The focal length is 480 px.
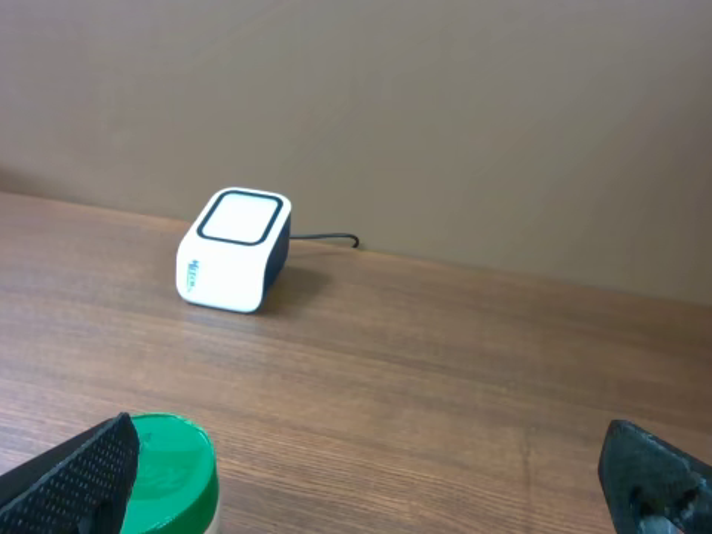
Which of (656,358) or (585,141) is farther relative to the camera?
(585,141)

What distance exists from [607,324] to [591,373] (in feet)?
0.347

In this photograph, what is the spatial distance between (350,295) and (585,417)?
0.256 m

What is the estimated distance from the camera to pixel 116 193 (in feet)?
2.251

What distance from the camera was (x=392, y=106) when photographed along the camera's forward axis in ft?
1.846

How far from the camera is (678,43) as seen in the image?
480 mm

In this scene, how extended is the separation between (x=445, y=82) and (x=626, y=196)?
0.250 m

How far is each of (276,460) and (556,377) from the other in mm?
258

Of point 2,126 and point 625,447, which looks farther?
point 2,126

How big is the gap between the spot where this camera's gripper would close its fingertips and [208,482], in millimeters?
139

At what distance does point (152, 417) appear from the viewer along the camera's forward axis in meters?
0.231

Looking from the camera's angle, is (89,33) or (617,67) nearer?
(617,67)

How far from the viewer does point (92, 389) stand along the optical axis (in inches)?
14.33

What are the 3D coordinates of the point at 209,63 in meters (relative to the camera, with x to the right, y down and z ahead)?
(-0.176, -0.247, 0.584)

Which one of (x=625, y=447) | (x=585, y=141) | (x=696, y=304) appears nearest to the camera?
(x=625, y=447)

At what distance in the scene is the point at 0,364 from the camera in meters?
0.381

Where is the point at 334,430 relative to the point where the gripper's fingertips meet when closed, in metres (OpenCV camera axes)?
(-0.018, 0.083, 0.252)

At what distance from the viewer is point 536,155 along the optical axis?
1.811ft

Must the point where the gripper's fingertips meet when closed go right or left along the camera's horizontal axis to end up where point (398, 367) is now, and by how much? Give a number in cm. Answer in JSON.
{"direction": "right", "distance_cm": 3.5}

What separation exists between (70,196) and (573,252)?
69.9 centimetres

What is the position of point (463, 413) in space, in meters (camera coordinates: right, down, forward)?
(0.085, 0.115, 0.376)

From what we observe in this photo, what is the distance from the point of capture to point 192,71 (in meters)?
0.593

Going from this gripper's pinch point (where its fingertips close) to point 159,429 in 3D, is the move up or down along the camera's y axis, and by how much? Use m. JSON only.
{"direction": "down", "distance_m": 0.041}

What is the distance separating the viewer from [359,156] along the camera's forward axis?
0.595 m

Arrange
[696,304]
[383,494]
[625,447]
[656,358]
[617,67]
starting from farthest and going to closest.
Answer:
[696,304] > [617,67] > [656,358] > [383,494] > [625,447]

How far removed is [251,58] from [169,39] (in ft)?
0.342

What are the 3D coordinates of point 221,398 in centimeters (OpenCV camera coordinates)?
(-10.1, 9.9, 36.7)
